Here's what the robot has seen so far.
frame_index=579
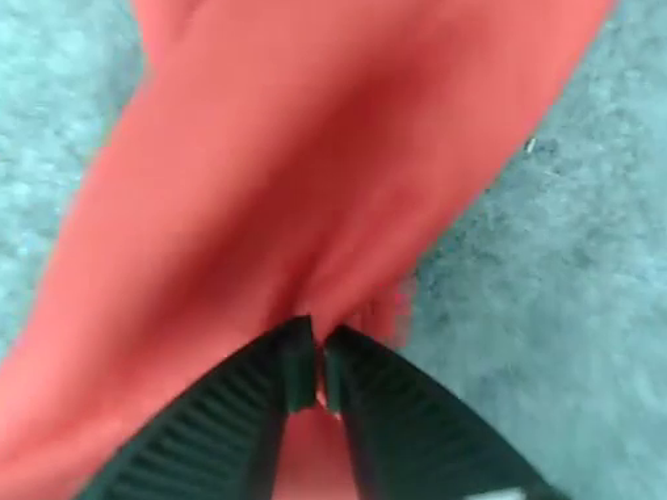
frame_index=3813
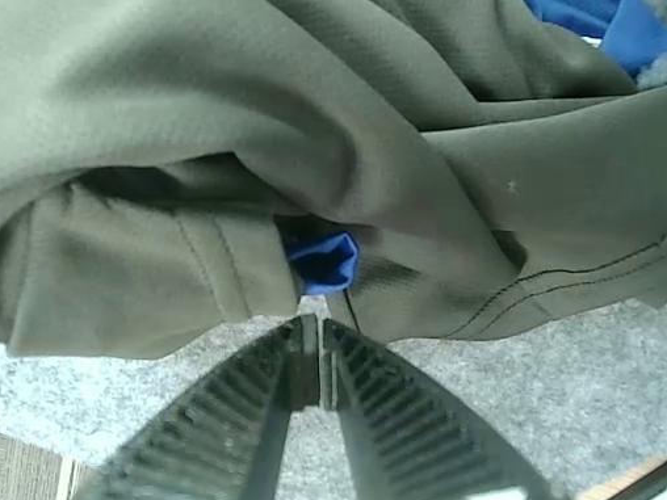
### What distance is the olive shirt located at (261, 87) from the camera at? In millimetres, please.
108 millimetres.

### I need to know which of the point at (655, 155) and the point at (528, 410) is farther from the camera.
The point at (528, 410).

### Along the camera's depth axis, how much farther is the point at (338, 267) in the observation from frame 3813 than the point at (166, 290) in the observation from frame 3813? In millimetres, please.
36 millimetres.

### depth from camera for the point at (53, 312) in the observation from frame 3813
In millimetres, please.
120 millimetres.

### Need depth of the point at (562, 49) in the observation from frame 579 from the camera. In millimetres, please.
124 millimetres.

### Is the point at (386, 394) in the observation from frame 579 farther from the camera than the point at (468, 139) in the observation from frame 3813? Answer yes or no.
No.

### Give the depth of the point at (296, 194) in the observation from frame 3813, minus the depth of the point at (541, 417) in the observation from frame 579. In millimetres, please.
-24 millimetres.

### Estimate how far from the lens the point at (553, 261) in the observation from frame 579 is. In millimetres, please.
142 millimetres.

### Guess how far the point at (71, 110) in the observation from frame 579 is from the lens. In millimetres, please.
151 millimetres.

